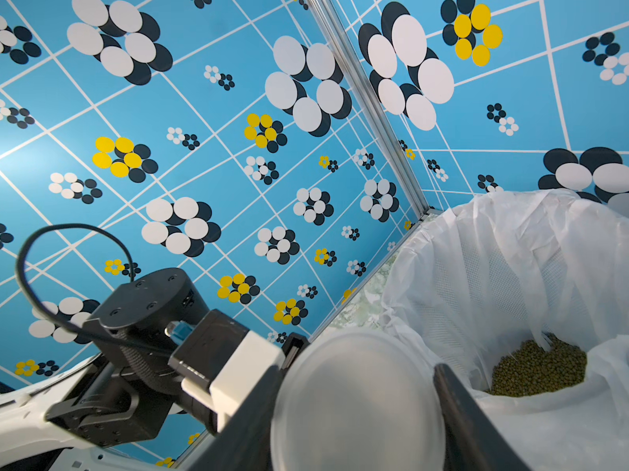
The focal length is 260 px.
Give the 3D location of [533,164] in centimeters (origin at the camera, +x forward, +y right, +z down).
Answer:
(46.9, 43.8, -13.3)

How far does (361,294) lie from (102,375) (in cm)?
58.1

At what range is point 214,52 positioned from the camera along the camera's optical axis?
1.913 ft

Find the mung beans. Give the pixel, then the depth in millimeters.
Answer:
(536, 371), 355 millimeters

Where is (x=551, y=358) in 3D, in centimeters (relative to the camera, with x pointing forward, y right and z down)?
(35.3, 35.5, 17.4)

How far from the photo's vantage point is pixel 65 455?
0.379m

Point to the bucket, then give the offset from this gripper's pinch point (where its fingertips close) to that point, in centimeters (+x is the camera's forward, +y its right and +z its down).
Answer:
(529, 212), offset (17.8, 23.5, -7.4)

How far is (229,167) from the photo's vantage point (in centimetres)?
64.4

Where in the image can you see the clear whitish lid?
(357, 404)

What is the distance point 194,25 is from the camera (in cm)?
56.2

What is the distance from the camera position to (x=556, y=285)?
30.4 centimetres

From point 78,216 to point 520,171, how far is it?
890 millimetres

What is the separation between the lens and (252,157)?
0.657 m

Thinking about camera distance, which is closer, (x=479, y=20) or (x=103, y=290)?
(x=479, y=20)

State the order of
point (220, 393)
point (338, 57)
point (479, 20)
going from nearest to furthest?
point (220, 393) < point (479, 20) < point (338, 57)

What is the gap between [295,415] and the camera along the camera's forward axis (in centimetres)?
8.3

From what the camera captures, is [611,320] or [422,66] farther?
[422,66]

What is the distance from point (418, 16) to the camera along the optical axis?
18.50 inches

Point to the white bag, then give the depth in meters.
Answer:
[488,252], 0.339 meters

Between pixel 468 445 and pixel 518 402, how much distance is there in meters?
0.156

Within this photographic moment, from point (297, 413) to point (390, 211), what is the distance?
0.811m
